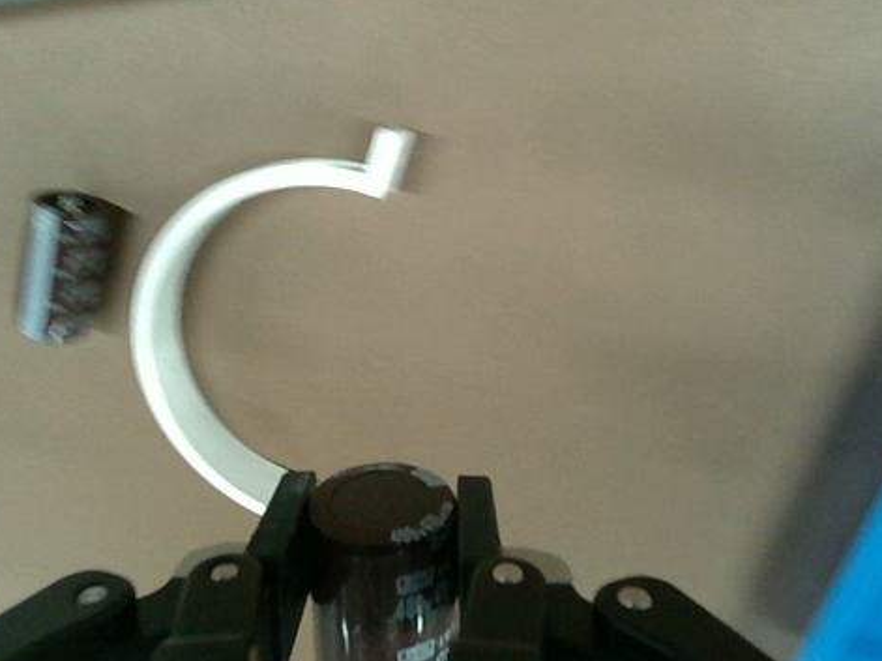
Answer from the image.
Figure out the length of the electrolytic capacitor seen at [72, 225].
=> 0.065 m
